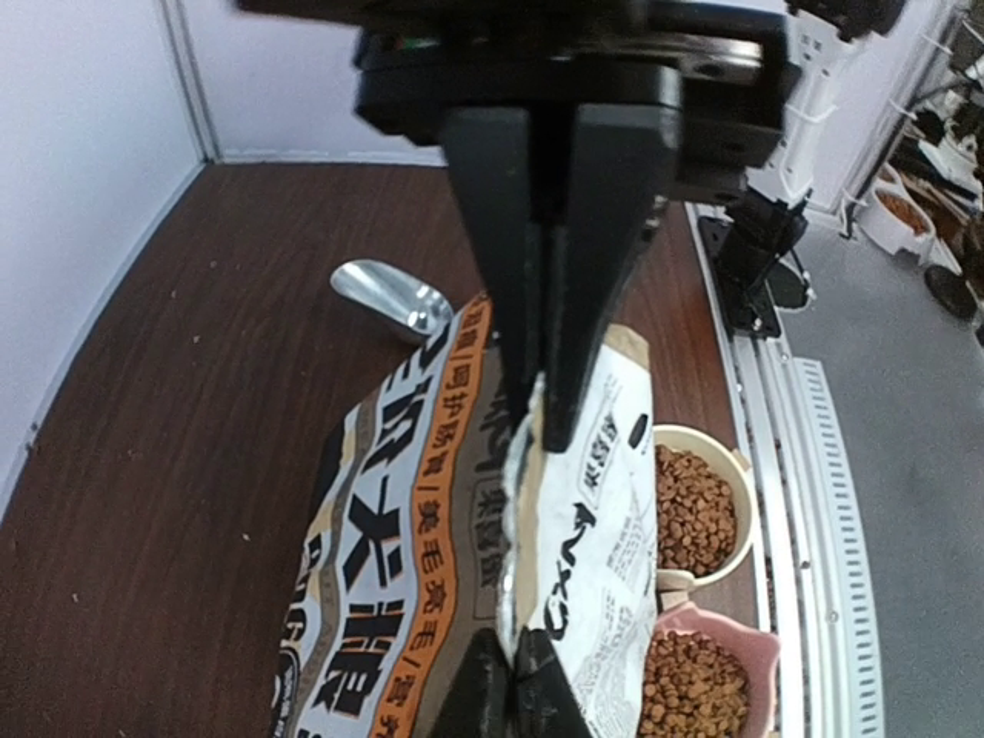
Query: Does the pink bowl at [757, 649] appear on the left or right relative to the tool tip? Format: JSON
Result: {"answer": "right"}
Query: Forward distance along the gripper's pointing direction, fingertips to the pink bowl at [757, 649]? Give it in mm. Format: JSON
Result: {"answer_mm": 129}
